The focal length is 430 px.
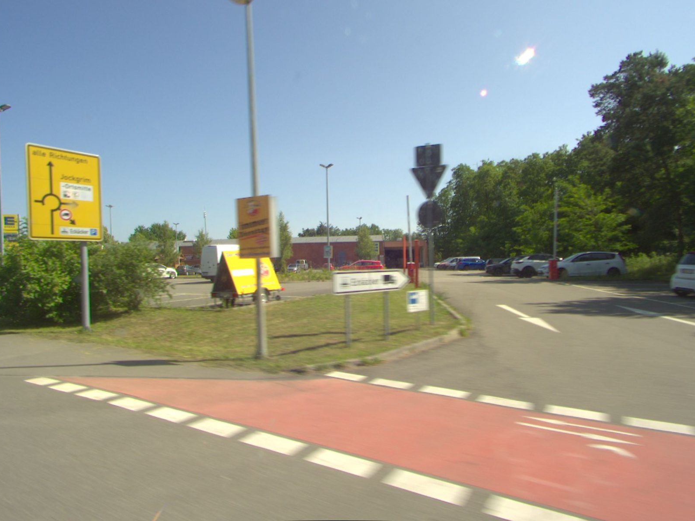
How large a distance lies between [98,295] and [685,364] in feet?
47.8

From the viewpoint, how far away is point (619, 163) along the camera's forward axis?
995 inches

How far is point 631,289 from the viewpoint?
58.3 feet

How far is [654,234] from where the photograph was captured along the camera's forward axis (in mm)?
26141

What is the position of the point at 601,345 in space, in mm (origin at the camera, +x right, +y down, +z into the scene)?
(4603, 1493, 7830)

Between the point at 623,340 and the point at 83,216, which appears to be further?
the point at 83,216

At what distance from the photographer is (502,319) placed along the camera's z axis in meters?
10.9

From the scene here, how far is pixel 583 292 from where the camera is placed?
16820 mm

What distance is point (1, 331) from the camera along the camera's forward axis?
10565mm

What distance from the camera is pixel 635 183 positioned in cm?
2423

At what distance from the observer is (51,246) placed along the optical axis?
13.0 metres

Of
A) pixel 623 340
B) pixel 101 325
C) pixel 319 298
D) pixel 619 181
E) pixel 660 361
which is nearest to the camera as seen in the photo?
pixel 660 361

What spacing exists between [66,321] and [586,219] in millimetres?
32408

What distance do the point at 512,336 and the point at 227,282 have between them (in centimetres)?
963

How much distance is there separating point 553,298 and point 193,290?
16.5 m

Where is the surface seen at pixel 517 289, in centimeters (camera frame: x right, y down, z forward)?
(724, 120, 1836)

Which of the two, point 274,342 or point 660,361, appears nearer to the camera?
point 660,361

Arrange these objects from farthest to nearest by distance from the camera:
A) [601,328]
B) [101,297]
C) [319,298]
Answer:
1. [319,298]
2. [101,297]
3. [601,328]

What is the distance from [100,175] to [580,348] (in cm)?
1193

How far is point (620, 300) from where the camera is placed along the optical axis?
556 inches

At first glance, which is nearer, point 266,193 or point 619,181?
point 266,193

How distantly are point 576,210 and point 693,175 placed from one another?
844 cm

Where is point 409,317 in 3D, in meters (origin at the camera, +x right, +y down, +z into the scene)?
(1.59, 1.42, 11.05)
